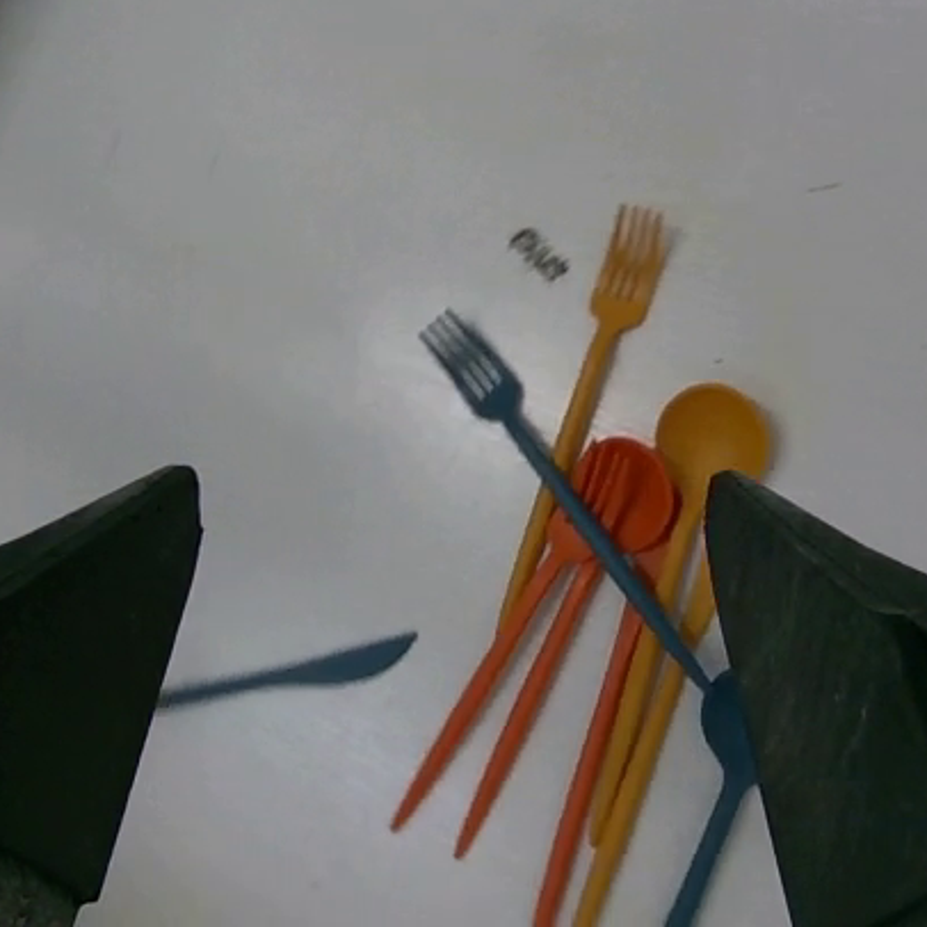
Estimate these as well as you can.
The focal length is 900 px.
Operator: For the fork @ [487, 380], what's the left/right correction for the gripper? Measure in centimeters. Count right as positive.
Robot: +0.6
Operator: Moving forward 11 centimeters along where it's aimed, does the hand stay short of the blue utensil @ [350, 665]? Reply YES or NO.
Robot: NO.
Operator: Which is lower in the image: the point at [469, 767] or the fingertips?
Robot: The point at [469, 767].
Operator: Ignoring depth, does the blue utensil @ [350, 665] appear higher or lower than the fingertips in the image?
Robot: Lower.
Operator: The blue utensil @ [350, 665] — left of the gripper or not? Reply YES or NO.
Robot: YES.
